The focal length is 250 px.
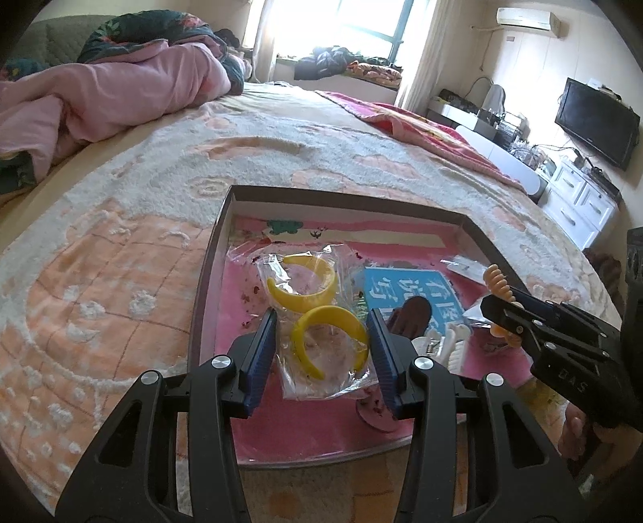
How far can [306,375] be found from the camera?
100 millimetres

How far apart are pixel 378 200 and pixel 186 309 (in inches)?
8.59

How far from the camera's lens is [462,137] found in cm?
125.8

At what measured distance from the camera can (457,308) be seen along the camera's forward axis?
209mm

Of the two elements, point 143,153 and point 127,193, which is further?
point 143,153

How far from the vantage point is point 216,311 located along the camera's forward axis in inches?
6.07

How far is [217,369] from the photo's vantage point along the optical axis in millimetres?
71

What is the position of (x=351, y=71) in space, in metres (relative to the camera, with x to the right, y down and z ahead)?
(0.332, -1.995, 2.111)

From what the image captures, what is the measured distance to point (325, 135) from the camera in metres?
0.527

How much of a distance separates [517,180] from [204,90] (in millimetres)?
1296

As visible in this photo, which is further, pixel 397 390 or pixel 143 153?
pixel 143 153

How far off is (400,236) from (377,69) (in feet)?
9.153

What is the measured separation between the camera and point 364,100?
2.300m

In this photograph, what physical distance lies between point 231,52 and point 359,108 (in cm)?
143.5

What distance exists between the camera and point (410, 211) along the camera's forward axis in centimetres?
28.0

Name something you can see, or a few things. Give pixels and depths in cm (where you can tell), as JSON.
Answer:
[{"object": "bracelet", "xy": [498, 282]}, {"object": "pink quilt", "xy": [101, 93]}, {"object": "shallow dark-rimmed tray", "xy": [342, 199], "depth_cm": 25.7}]

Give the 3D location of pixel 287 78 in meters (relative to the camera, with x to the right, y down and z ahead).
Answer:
(-0.344, -1.850, 2.077)

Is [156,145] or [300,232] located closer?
[300,232]
